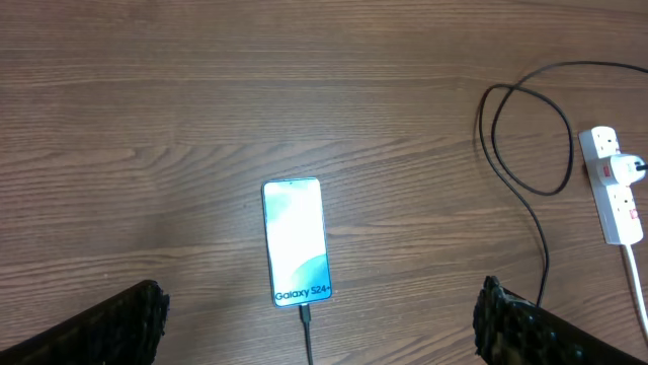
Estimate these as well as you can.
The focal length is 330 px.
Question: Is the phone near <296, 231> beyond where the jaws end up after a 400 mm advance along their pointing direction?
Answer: no

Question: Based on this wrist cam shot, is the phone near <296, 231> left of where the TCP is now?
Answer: yes

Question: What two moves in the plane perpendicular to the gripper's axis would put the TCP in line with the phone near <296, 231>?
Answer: 37 mm left and 171 mm down

